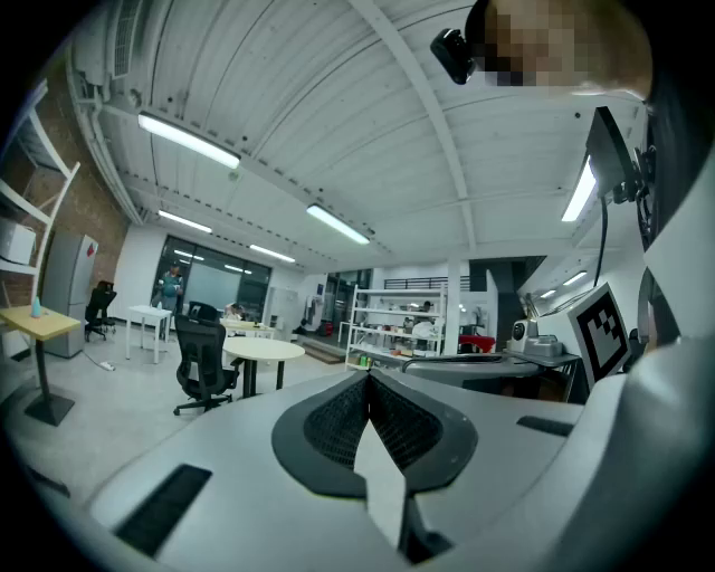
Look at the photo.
the point at 368,329 camera distance: 3.54m
the point at 420,225 distance from the point at 368,329: 2.32m
distant one of the point at 420,232, the point at 394,131: The point at 420,232
the point at 348,235 distance to camera: 2.74m
camera range to the point at 391,164: 1.69m
range to the point at 434,335: 2.74m
camera range to the point at 420,225: 2.83m
